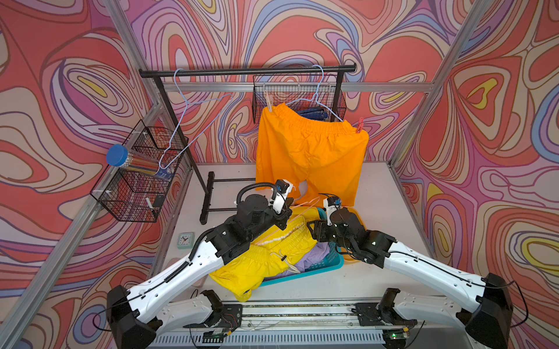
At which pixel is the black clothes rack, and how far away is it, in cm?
(208, 210), 102.2 cm
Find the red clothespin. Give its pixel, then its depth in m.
(361, 124), 0.648 m
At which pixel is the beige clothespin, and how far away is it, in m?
(270, 99), 0.763 m
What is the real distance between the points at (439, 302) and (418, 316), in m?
0.077
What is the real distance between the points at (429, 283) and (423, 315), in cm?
16.2
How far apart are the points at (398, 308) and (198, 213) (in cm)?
84.9
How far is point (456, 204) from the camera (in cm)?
81.1
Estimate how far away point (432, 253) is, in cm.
94.7
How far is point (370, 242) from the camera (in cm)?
54.9
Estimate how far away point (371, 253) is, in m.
0.537
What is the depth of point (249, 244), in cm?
51.7
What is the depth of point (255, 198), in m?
0.519
